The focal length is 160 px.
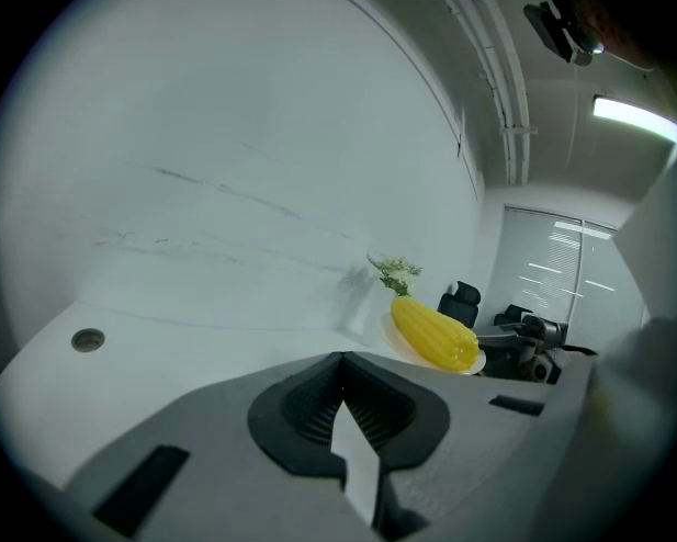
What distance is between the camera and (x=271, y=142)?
1.061 feet

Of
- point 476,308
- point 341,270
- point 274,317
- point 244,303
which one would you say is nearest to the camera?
point 244,303

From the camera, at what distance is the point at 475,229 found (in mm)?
1690

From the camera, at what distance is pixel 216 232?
1.019ft

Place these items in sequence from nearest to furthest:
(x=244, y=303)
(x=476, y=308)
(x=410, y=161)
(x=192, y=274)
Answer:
(x=192, y=274)
(x=244, y=303)
(x=410, y=161)
(x=476, y=308)

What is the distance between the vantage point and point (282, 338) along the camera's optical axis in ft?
1.423

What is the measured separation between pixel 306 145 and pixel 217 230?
0.310m

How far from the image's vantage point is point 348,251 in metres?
0.547

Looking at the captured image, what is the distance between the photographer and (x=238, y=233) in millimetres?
340

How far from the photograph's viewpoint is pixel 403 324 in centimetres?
18.3

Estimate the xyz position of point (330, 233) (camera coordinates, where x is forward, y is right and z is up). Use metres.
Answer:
(0.488, -0.023, 0.114)

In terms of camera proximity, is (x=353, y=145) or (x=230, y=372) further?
(x=353, y=145)

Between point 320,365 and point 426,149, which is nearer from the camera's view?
point 320,365

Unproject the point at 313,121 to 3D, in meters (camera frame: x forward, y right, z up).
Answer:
(0.362, -0.069, 0.412)

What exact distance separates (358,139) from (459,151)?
1186 mm

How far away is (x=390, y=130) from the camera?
0.528 meters

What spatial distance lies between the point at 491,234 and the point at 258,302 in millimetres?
2763

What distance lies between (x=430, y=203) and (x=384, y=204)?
423mm

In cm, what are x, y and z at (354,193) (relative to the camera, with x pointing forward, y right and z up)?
(50.5, 5.3, 25.0)

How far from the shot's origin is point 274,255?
0.405 m

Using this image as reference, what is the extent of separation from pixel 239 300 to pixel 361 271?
1.345ft

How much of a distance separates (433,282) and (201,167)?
132.6cm

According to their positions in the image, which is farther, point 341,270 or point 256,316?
point 341,270
